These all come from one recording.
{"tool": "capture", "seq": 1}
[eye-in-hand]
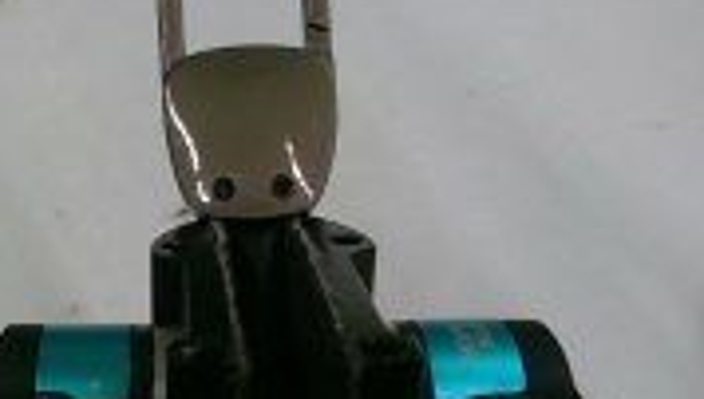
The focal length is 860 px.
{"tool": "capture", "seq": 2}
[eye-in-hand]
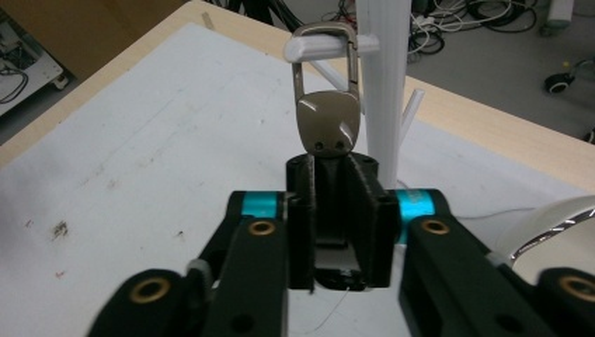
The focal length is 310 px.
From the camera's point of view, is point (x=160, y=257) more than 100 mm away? Yes.
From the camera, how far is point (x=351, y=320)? 242 mm.
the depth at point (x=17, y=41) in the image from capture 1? 322 mm.
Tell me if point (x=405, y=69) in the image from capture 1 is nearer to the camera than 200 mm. No.
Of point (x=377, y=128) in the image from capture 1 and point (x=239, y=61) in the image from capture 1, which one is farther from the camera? Point (x=377, y=128) in the image from capture 1.
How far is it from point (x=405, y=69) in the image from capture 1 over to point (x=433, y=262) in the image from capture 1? 76 mm.
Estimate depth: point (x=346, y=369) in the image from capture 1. 81 mm.
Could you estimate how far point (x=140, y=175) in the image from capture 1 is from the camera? 298 mm.
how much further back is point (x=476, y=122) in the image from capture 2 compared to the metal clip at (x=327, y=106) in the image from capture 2 210 mm.
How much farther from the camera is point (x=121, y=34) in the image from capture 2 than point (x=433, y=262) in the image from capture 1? 1315 mm.
